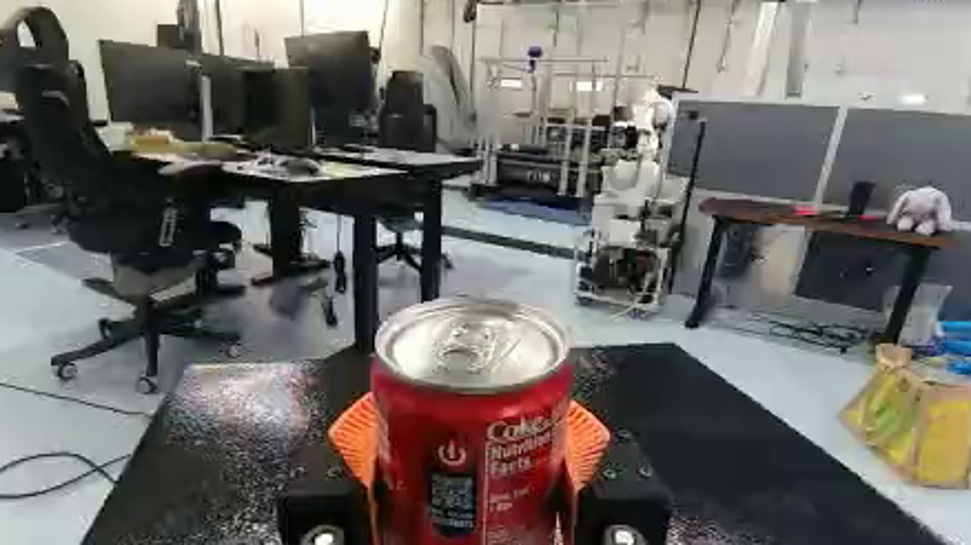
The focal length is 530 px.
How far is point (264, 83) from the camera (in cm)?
208.1
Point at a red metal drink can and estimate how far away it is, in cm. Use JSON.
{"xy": [473, 375], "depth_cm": 13.2}
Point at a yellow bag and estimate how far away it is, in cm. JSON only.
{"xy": [916, 415], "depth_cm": 171.2}
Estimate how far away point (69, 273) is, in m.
2.999
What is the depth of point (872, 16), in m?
5.848
